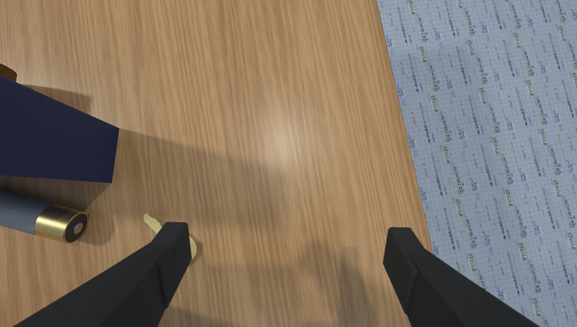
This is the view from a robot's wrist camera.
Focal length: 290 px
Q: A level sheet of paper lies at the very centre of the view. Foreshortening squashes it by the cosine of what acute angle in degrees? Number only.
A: 7
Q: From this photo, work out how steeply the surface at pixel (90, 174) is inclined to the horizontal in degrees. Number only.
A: 90
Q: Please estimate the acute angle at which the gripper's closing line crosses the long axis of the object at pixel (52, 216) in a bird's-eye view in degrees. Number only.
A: 15
